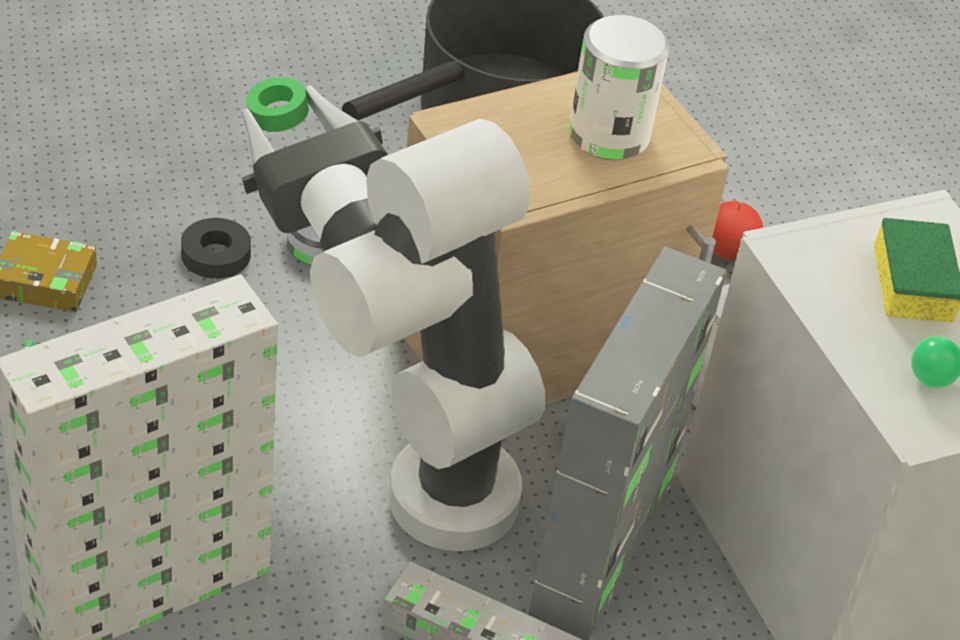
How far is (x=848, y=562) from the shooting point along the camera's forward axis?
149.7 centimetres

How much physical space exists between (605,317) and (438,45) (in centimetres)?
41.6

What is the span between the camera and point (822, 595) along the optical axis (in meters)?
1.549

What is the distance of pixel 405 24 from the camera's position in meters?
2.227

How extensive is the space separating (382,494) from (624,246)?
1.030 feet

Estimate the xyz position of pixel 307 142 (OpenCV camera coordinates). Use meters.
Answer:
(-0.148, -0.152, 1.619)

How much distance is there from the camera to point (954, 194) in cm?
210.5

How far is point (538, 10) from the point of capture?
2152 mm

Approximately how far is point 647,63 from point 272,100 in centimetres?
34.9

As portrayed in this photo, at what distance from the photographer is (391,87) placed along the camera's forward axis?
6.308 feet

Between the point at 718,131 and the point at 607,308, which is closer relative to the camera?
the point at 607,308

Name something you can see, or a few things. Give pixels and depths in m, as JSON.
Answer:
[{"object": "box", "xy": [142, 461], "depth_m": 1.445}]

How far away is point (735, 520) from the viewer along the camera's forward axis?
1.671m

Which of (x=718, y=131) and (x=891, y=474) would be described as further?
(x=718, y=131)

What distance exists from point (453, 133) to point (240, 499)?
1.136ft

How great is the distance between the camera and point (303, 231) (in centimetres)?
190.4

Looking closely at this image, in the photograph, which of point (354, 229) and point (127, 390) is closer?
point (127, 390)

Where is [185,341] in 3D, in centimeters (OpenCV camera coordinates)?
(-21.9, 1.6, 140.4)
